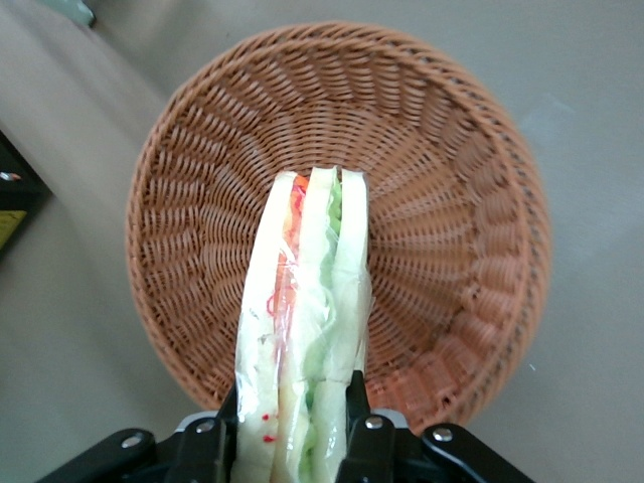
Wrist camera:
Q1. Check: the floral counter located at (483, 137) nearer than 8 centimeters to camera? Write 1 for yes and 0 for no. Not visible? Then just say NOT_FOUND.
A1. NOT_FOUND

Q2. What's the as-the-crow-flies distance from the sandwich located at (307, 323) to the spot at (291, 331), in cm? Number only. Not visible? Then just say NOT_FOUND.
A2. 0.7

